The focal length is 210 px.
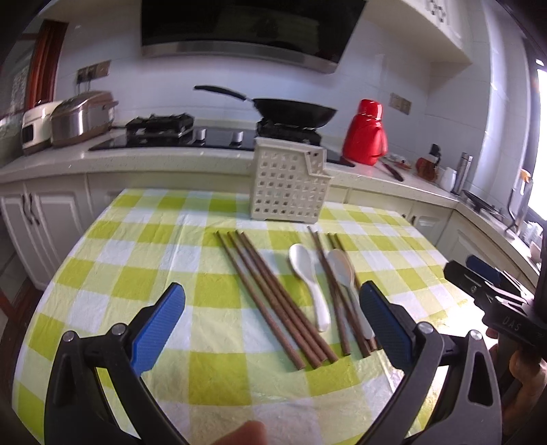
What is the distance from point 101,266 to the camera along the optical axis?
229mm

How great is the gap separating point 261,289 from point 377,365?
0.176 metres

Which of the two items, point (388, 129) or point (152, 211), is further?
point (388, 129)

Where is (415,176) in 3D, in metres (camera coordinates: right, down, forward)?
(0.651, -0.221, 0.786)

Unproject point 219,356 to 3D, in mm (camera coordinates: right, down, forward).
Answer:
(-53, 130, 175)

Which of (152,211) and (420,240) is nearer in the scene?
(152,211)

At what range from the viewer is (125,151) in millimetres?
412

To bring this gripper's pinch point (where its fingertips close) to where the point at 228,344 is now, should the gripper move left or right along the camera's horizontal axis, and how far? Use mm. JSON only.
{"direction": "left", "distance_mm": 45}

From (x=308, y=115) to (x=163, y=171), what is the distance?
451 millimetres

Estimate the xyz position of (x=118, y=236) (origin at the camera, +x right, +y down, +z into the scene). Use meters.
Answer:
(-0.265, 0.020, 0.292)

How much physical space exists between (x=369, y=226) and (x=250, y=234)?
299 mm

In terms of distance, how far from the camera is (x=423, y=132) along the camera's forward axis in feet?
3.359

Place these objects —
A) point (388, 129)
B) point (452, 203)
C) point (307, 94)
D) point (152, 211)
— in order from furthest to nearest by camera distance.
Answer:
point (388, 129) → point (307, 94) → point (452, 203) → point (152, 211)

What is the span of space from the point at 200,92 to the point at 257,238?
0.857 meters

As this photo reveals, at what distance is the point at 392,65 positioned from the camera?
2.679 feet

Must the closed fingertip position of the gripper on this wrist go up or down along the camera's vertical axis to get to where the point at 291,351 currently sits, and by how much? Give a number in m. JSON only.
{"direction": "down", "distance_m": 0.095}

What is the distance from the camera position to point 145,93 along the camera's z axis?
74.9cm

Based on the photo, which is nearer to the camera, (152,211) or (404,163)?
(152,211)

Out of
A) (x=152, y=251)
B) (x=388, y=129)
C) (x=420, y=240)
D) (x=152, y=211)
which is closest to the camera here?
(x=152, y=251)

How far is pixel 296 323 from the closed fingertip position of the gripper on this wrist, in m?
0.122

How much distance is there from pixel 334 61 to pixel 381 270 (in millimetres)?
913

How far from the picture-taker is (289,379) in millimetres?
165

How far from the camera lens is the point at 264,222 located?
41.2cm

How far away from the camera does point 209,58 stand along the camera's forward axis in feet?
2.392

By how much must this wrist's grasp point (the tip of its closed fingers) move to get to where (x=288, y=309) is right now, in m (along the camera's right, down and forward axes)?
(0.019, 0.066, 0.106)

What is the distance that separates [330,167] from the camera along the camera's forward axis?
0.512m

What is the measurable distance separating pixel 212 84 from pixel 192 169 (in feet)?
2.173
